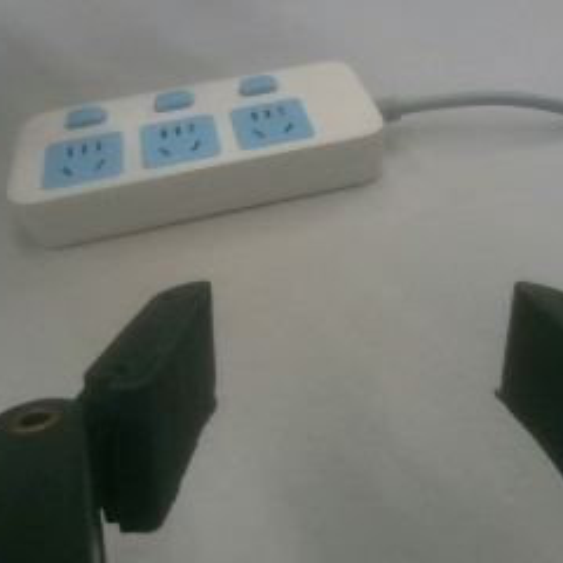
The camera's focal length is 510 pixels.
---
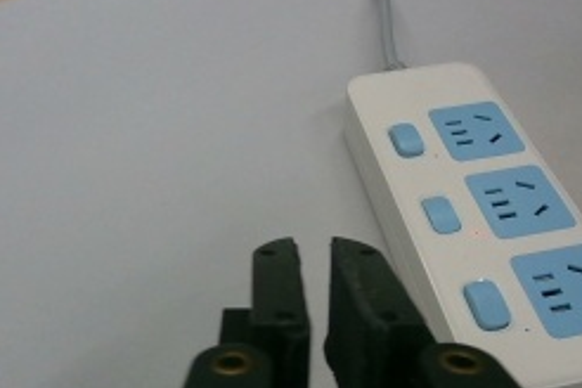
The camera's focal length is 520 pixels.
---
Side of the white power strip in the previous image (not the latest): left.
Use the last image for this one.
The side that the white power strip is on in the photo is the right.
